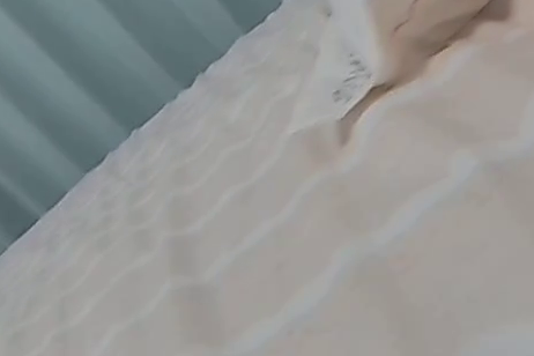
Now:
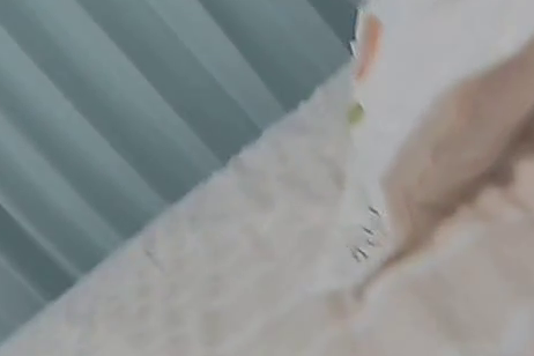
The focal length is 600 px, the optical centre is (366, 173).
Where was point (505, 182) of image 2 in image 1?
[502, 15]
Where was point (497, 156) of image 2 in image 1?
out of view
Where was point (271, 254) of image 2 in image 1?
[242, 134]
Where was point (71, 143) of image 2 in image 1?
[31, 79]
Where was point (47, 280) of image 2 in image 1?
[13, 222]
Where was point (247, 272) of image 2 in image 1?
[217, 155]
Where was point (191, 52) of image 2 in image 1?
out of view
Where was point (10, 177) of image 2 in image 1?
out of view
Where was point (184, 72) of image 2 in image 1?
out of view
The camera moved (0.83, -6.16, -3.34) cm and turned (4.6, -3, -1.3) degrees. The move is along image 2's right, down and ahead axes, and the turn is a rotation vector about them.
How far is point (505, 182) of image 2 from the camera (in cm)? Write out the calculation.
In image 1: (502, 15)
Lens distortion: too large to triangulate
Depth by eye ≈ 32.6 cm
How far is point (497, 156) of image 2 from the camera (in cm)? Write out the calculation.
In image 1: out of view, so can't triangulate
Depth by eye ≈ 34.4 cm
